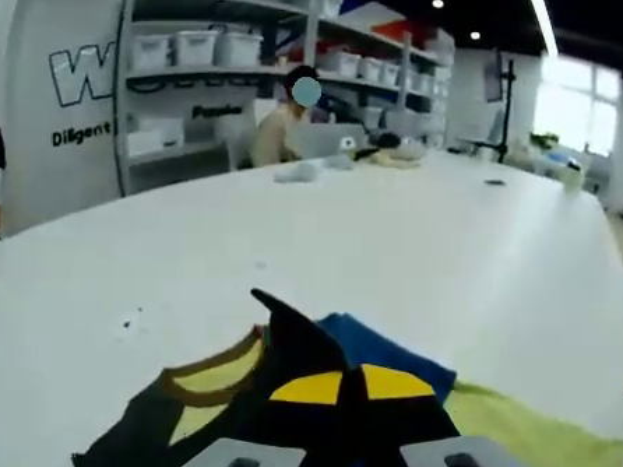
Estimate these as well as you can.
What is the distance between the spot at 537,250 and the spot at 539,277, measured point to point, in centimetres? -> 12.7cm
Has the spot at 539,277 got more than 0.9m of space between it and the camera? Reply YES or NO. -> NO
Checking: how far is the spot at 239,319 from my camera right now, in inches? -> 13.5in
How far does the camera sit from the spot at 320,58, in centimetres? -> 265.9cm
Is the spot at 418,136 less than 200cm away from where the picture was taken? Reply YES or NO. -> NO
